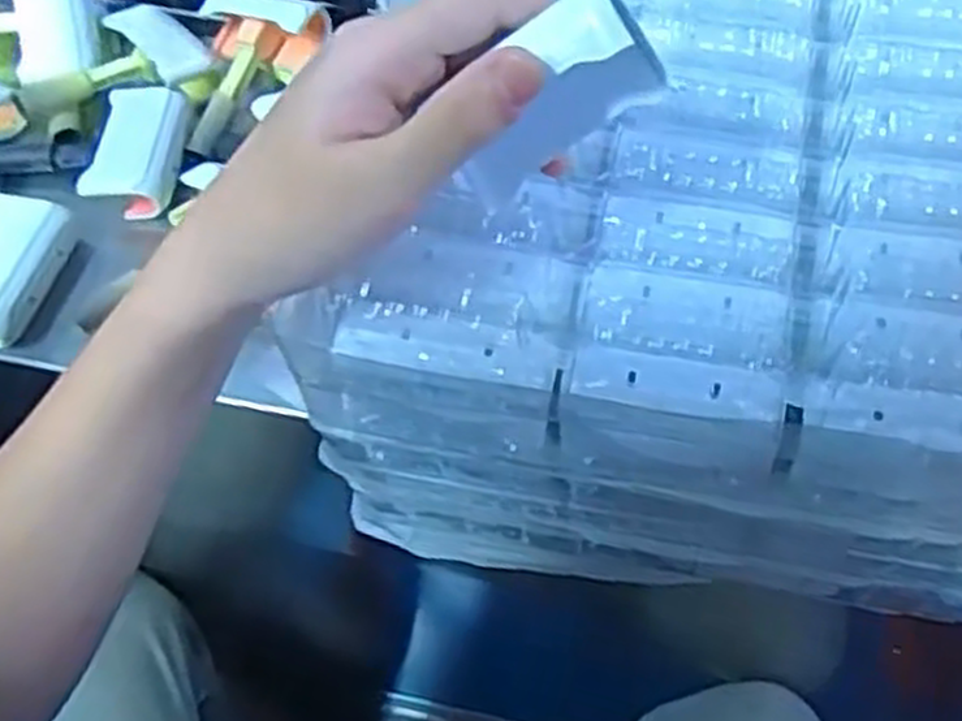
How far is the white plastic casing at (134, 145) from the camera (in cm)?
54.6
